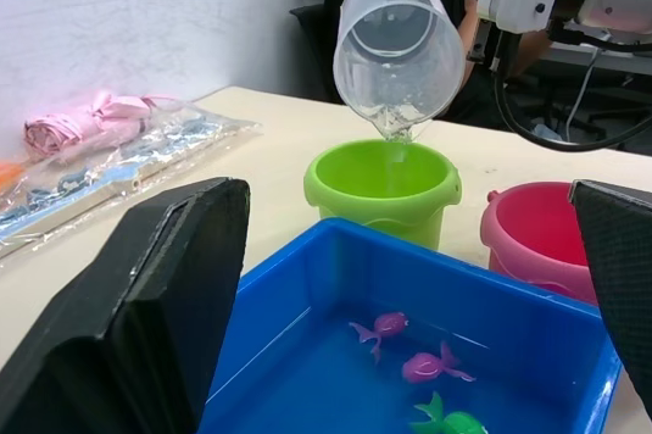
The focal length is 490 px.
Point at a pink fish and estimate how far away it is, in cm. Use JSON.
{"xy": [388, 324], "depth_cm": 31.1}
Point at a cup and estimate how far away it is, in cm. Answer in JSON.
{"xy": [394, 187], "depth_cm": 39.8}
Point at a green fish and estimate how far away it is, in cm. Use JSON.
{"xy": [463, 430], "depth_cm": 24.0}
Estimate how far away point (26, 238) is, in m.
0.424
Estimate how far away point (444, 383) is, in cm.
28.1
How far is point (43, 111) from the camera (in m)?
0.575
